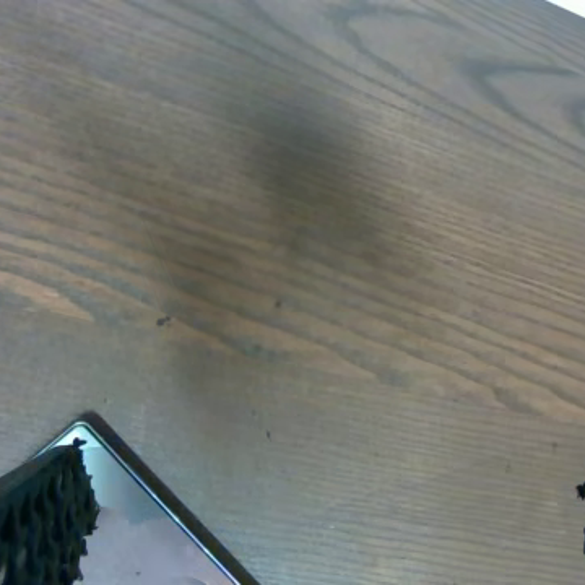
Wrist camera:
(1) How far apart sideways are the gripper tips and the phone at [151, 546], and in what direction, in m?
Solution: 0.099 m to the left
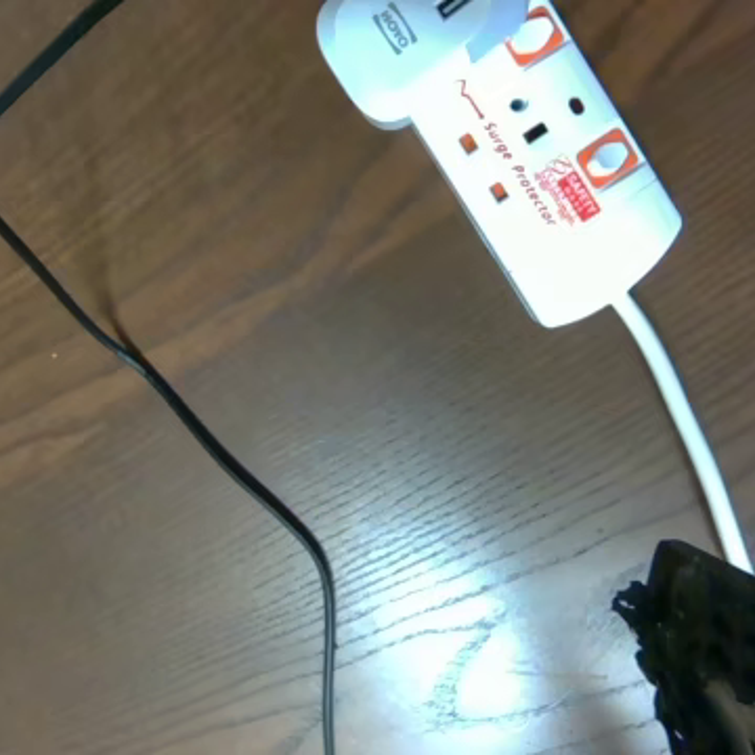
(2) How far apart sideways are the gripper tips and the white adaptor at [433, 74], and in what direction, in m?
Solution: 0.051 m to the right
